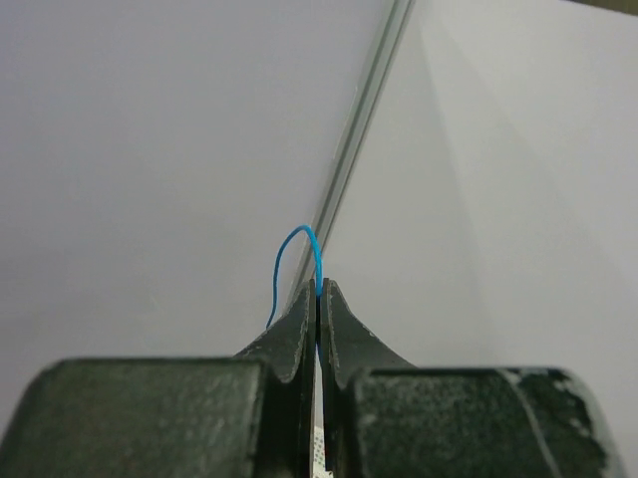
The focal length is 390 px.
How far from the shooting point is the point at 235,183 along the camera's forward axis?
523 millimetres

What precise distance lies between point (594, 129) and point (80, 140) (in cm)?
60.8

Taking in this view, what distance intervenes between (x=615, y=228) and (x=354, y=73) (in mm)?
439

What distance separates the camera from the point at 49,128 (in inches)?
13.40

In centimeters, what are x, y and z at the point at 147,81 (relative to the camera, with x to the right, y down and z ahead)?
(-17.8, -16.0, 38.8)

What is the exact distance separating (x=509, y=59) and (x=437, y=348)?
46.5 cm

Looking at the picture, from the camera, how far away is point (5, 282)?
0.36 meters

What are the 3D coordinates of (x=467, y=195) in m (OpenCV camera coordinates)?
(0.221, -0.070, 0.606)

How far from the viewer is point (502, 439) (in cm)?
2.9

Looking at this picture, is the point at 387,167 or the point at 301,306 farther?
the point at 387,167

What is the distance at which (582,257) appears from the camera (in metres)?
0.54

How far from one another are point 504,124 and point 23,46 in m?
0.56

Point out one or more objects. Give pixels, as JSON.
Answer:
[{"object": "thin blue cable", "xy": [317, 261]}]

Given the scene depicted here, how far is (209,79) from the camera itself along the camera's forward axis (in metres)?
0.44

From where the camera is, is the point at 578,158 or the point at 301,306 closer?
the point at 301,306

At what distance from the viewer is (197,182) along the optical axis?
47.5 cm

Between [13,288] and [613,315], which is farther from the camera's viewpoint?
[613,315]

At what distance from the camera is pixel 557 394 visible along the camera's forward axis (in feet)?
0.10
